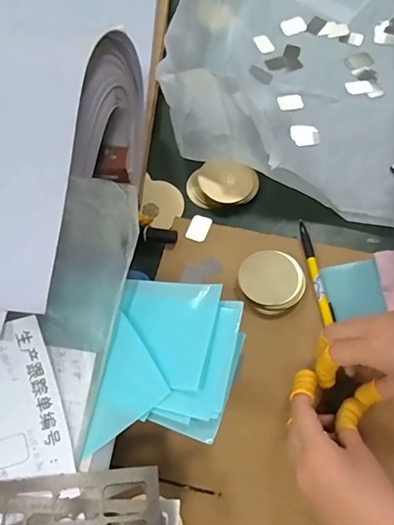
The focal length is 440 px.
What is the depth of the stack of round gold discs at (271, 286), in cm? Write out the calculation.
Endpoints: (237, 283), (306, 283)
Physical size ~ 7.2 cm
Size in the image = 306 - 237 = 69 px
Depth = focal length * physical size / size in the image = 440 * 7.2 / 69 = 45.9 cm
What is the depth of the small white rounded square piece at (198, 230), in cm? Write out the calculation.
Endpoints: (204, 216), (193, 241)
Physical size ~ 3.0 cm
Size in the image = sqrt((204 - 193)**2 + (241 - 216)**2) = 27 px
Depth = focal length * physical size / size in the image = 440 * 3.0 / 27 = 48.9 cm
